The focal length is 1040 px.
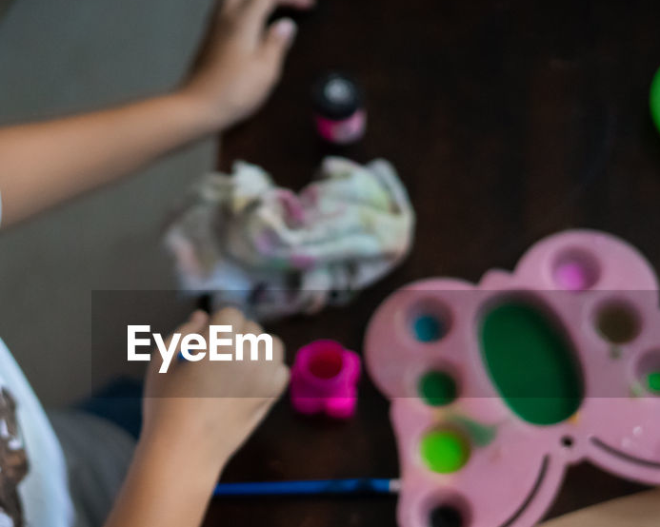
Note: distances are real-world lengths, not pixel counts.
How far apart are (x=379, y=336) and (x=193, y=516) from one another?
0.19 m

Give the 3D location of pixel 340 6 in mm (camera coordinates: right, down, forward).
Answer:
(8, -220, 913)

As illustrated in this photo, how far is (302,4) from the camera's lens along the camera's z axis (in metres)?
0.91

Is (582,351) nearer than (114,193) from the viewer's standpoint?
Yes

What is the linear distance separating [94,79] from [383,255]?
102 centimetres

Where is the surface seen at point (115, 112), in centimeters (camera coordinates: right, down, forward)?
(-18, -13, 90)

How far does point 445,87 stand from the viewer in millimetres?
862

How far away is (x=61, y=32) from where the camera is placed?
171cm

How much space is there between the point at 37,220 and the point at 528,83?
36.1 inches

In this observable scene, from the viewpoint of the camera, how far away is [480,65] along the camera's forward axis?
87 centimetres

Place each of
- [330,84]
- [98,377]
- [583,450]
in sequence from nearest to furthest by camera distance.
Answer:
[583,450], [330,84], [98,377]

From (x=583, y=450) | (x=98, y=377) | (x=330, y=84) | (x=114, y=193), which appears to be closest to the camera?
(x=583, y=450)

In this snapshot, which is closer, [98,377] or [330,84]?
[330,84]

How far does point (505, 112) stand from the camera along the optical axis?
0.85 m

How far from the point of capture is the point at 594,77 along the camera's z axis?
33.8 inches

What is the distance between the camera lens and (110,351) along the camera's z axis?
1298 mm

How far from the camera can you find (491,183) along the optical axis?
32.2 inches

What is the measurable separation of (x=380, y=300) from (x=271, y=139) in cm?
18

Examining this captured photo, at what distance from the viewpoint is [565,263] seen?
786 millimetres

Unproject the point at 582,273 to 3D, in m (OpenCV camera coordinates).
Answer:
(0.19, 0.01, 0.78)

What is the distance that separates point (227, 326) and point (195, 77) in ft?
0.82

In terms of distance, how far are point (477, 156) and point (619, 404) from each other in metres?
0.23

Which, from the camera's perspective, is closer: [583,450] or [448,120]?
[583,450]
